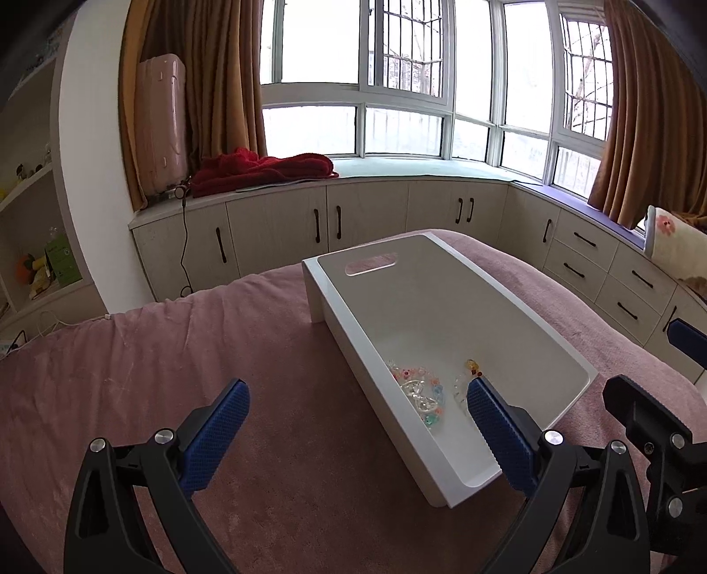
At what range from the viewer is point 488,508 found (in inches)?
6.71

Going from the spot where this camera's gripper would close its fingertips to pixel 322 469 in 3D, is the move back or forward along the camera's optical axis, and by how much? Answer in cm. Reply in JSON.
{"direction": "forward", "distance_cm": 8.8}

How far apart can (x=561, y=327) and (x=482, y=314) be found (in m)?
0.158

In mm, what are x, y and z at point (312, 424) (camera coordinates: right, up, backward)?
(-45, -122, -256)

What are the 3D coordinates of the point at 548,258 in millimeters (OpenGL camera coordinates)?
(989, 238, -1133)

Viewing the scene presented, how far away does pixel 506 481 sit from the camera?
0.614 ft

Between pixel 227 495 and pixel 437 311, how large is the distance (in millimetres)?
343

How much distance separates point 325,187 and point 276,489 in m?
0.899

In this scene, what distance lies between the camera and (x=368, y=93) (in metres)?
1.223

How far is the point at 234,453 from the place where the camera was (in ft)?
0.737

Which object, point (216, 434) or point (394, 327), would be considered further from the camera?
point (394, 327)

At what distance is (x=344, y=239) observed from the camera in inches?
40.75

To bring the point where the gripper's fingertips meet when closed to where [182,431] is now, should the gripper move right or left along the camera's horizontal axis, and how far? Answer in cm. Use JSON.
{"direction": "left", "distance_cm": 5.5}

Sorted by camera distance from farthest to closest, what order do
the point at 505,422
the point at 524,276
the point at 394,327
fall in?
the point at 524,276 > the point at 394,327 > the point at 505,422

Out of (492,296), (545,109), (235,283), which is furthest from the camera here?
(545,109)

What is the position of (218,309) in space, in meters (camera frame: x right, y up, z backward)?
(-0.221, -0.008, -0.398)

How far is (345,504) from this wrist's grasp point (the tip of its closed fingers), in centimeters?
15.1

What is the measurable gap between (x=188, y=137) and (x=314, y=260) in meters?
1.061

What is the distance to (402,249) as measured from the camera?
366mm

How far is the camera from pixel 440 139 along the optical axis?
161.5 cm

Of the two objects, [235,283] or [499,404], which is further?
[235,283]

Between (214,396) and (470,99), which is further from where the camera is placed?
(470,99)

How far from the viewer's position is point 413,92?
1.298 m

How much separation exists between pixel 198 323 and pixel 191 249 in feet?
1.871

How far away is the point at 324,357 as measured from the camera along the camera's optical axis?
1.062ft

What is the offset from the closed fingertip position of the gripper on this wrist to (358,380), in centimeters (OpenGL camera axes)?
(0.2, -4.8, -15.9)

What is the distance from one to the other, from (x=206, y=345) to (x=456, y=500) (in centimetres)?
34.9
